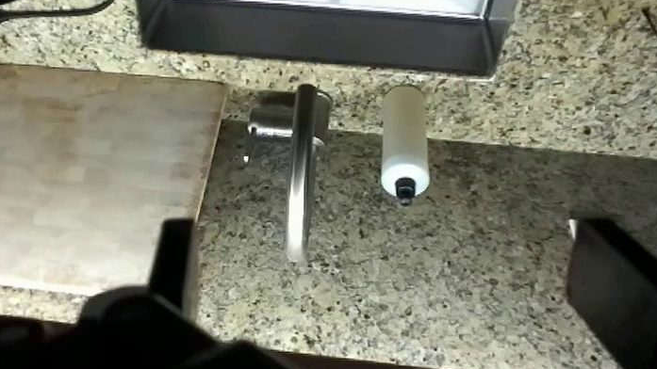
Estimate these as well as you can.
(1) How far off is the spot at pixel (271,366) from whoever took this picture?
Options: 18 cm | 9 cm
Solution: 9 cm
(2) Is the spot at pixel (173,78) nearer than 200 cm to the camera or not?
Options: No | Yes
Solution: Yes
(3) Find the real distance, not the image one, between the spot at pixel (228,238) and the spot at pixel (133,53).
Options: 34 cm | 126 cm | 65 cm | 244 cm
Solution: 34 cm
